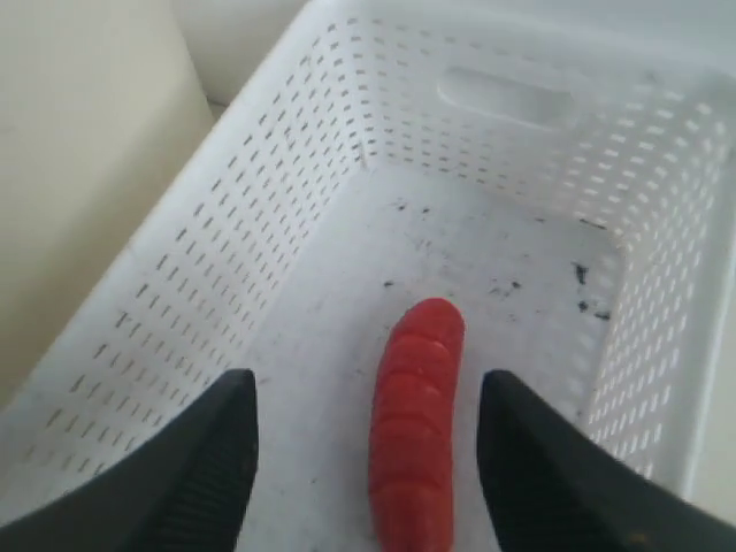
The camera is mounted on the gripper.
**Point (191, 478) and the red sausage at (416, 403): which of them is farther from the lens? Answer in JSON.**
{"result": "red sausage at (416, 403)"}

**dist point (501, 186) to point (523, 175)? (in cm) Answer in JSON.**
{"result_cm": 1.4}

**Depth of point (523, 175) minus depth of point (404, 446)? (in cm) Answer in JSON.**
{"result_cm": 5.4}

**Work out how far point (191, 478) is from the red sausage at (416, 403). (in cm) Answer in JSON.**
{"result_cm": 11.7}

**Estimate how far point (275, 99) lies from point (363, 453) in the physical scene. (in cm) Answer in JSON.**
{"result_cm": 12.9}

**Camera-to-point (275, 99) range? (in cm) Answer in JSON.**
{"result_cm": 19.1}

**Quick one: depth of point (363, 453)? (in cm) Answer in JSON.**
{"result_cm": 20.6}

**For this image, determine the depth of point (501, 186). (in cm) Answer in JSON.**
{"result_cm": 24.7}

